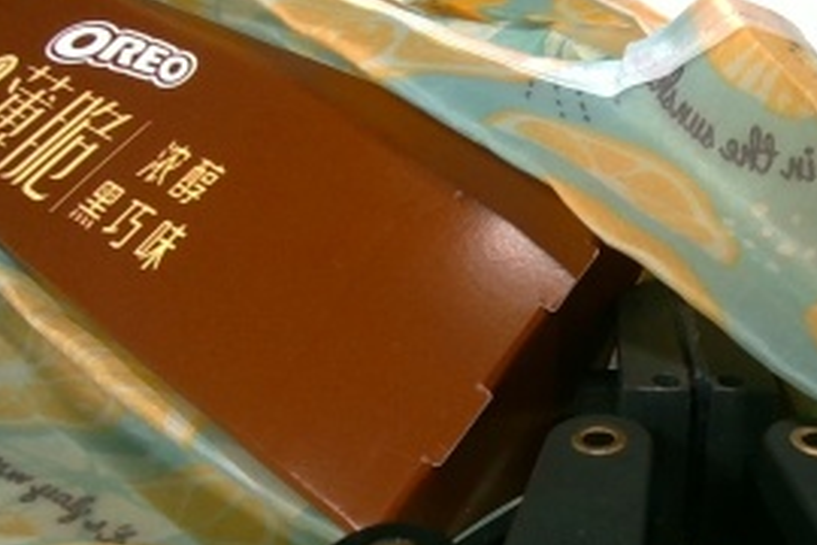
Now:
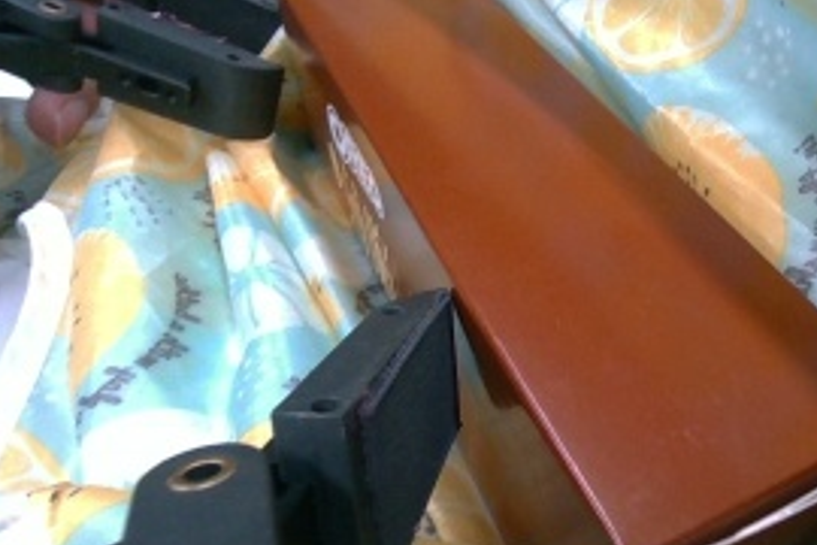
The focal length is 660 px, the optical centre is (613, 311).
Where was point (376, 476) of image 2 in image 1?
on the gripper
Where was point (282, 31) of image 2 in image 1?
out of view
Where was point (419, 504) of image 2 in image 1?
on the gripper
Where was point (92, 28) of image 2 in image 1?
out of view
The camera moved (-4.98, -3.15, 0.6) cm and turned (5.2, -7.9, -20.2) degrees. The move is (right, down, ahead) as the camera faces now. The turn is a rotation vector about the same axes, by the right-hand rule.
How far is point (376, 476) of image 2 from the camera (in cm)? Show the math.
In image 1: it moves with the camera, so can't triangulate
Depth by eye ~ 6.8 cm
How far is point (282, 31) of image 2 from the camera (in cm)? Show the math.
In image 1: out of view, so can't triangulate
Depth by eye ~ 19.2 cm
